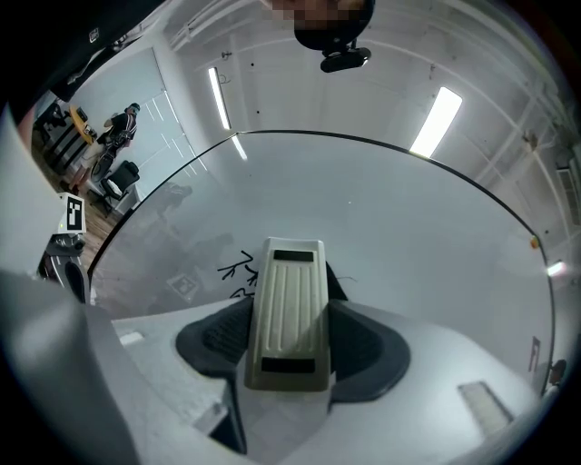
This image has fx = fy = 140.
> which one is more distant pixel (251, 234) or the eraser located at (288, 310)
Pixel (251, 234).
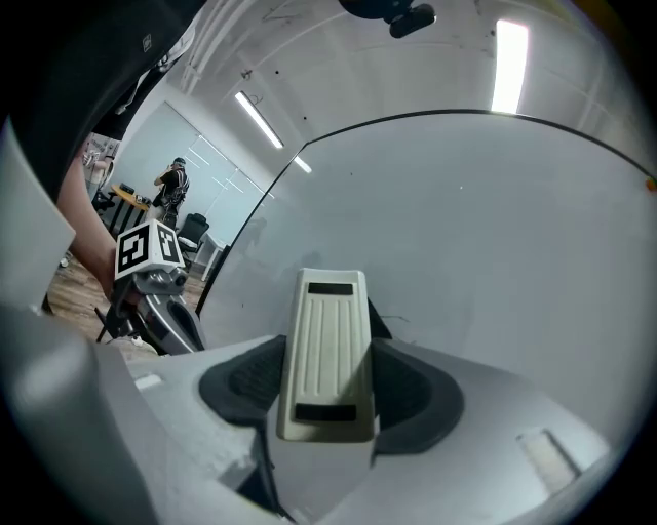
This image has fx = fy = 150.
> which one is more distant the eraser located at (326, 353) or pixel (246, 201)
Pixel (246, 201).
